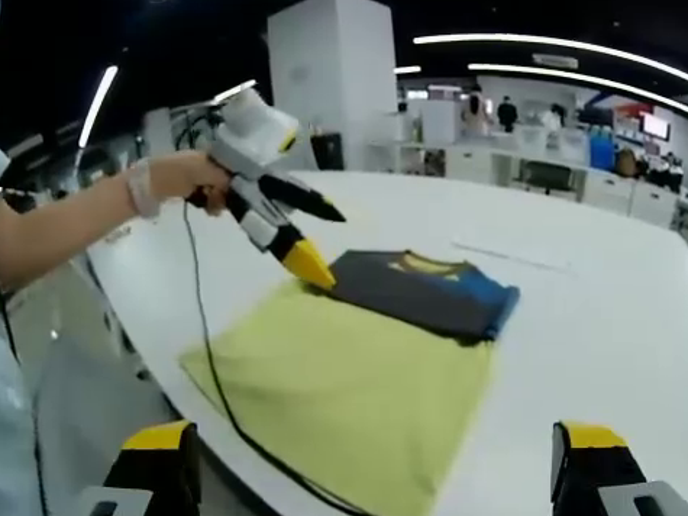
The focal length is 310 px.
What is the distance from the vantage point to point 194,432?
3.72 inches

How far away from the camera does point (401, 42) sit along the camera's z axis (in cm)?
445.5

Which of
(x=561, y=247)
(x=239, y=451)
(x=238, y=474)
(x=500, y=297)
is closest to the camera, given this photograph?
(x=238, y=474)

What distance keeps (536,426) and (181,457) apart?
30.8 centimetres

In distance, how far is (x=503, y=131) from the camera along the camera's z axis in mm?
5117

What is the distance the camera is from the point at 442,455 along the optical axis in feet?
0.741

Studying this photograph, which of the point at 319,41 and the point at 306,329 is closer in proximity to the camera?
the point at 306,329

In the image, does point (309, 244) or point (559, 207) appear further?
point (559, 207)

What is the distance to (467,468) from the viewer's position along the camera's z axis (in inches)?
8.21

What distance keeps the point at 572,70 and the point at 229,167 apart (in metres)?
7.088

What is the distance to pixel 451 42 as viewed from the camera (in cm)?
458.9

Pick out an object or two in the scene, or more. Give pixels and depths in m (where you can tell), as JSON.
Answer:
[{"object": "white table", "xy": [639, 335]}, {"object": "garment", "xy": [423, 289], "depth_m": 0.473}, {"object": "yellow template", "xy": [352, 394], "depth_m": 0.310}]

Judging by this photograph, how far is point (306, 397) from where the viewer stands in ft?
1.026

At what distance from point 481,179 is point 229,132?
7.988ft

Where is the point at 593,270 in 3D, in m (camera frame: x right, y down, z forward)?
(0.500, 0.010, 0.472)

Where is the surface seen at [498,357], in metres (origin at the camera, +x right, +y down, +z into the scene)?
(0.187, 0.118, 0.325)

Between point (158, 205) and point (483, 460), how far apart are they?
16.15 inches

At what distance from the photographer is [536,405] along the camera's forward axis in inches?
9.89
